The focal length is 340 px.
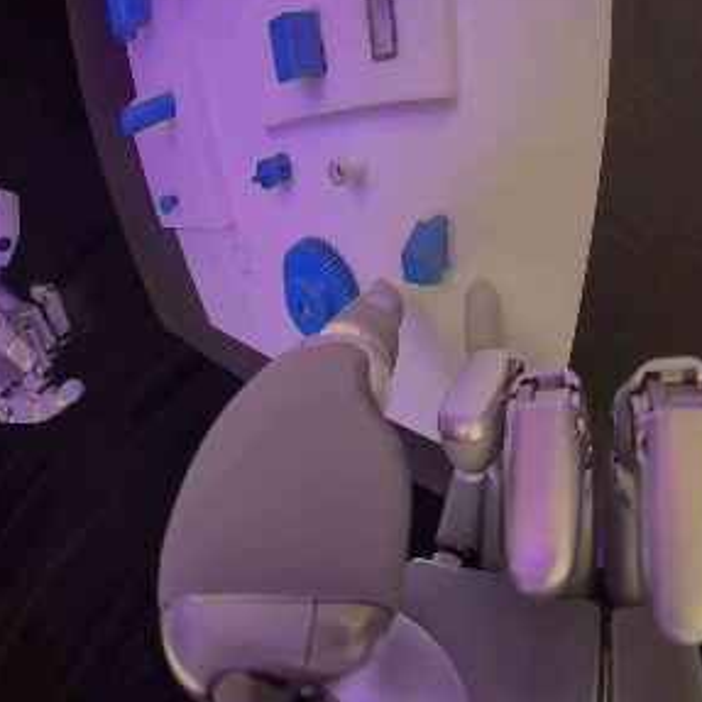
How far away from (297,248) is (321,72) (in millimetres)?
86

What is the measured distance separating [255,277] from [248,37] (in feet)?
0.485

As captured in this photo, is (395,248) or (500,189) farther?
(395,248)

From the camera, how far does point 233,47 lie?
0.162 meters

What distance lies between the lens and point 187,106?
19.8 cm

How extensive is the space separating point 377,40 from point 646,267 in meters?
0.118

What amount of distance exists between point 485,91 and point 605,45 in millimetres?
42

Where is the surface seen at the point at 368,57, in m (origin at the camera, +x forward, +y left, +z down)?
(0.111, -0.002, -0.090)

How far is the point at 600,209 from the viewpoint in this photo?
8.7cm

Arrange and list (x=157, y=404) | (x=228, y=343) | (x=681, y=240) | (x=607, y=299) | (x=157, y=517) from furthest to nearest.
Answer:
(x=157, y=404)
(x=157, y=517)
(x=228, y=343)
(x=607, y=299)
(x=681, y=240)

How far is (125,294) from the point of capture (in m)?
0.882

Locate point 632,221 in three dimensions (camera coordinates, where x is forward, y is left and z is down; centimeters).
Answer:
(8.0, -9.0, -3.7)

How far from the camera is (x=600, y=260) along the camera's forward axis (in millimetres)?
94

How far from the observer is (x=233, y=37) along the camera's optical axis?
0.158m

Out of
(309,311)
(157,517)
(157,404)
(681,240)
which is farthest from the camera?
(157,404)

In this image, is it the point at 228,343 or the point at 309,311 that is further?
the point at 228,343

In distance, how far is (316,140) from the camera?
0.158m

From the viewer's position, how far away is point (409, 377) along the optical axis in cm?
19.5

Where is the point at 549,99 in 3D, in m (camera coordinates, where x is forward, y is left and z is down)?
(0.082, -0.059, -0.067)

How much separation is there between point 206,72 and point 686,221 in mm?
261

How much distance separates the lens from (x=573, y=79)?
0.244 ft

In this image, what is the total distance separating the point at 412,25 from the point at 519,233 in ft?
0.240

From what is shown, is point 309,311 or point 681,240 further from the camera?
point 309,311
